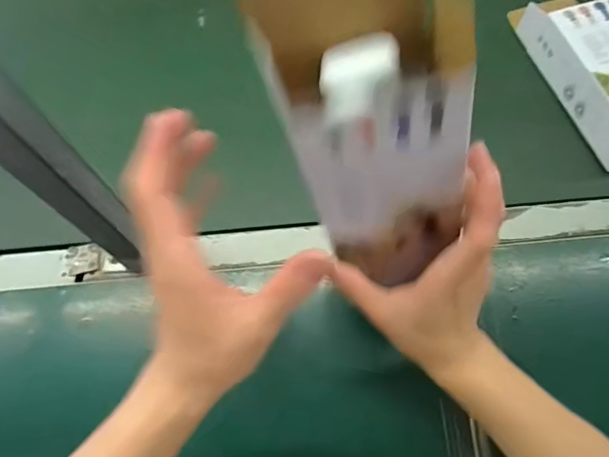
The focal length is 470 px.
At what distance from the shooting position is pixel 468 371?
1.073ft

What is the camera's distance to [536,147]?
54.7 cm

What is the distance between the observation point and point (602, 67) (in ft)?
1.581

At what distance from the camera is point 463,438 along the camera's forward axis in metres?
0.390

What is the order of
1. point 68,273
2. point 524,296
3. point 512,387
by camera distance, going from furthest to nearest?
point 68,273, point 524,296, point 512,387

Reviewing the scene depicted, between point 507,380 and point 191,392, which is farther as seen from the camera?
point 507,380

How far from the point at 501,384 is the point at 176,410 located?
222mm

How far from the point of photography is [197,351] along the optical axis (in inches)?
10.21

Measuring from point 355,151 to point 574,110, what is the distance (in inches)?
13.94

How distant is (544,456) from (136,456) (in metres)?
0.287

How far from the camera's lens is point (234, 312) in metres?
0.253

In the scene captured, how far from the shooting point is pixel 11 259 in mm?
520

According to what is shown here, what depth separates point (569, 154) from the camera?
1.681ft

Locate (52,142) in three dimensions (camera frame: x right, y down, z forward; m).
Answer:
(-0.169, -0.057, 0.337)

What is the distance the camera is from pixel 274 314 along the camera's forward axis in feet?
0.813

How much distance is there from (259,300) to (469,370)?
6.99 inches

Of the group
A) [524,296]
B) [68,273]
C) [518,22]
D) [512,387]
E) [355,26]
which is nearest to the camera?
[355,26]

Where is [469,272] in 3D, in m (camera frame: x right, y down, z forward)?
(0.108, 0.029, 0.294)

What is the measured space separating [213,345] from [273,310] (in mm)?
40

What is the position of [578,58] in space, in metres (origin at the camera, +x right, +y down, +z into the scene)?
(0.300, -0.184, 0.495)

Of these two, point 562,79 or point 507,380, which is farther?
point 562,79

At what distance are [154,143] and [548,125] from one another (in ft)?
1.542

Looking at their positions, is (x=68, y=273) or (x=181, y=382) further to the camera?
(x=68, y=273)
